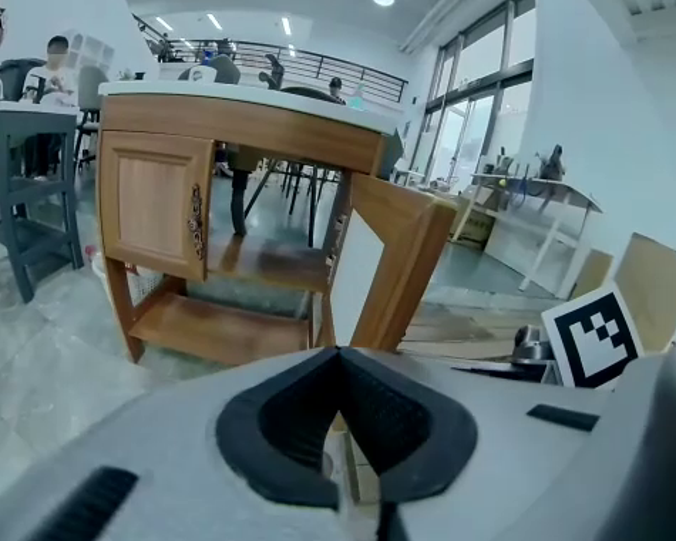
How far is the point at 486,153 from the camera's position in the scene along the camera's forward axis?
2.62 m

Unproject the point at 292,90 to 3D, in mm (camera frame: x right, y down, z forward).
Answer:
(-194, -754, 710)

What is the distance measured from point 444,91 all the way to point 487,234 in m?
3.98

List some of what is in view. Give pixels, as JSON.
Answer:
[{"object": "open door", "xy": [416, 258]}, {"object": "grey table", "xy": [14, 151]}]

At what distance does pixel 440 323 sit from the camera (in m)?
0.86

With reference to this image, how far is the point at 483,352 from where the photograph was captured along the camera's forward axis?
741mm

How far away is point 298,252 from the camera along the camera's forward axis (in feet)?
1.97

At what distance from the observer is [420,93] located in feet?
14.29

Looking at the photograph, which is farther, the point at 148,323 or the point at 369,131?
the point at 148,323

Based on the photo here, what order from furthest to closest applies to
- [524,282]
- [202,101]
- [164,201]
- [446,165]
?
1. [446,165]
2. [524,282]
3. [164,201]
4. [202,101]

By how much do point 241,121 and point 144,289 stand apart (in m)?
0.66

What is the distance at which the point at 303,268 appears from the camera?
1.726 ft

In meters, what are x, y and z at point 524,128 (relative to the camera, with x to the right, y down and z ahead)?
(2.165, -1.542, 1.675)

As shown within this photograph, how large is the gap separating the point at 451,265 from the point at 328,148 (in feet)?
4.21

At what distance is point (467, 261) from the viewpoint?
1532 millimetres

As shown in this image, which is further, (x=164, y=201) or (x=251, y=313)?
(x=251, y=313)

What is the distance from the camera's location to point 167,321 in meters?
0.58

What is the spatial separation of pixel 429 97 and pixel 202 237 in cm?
634.3
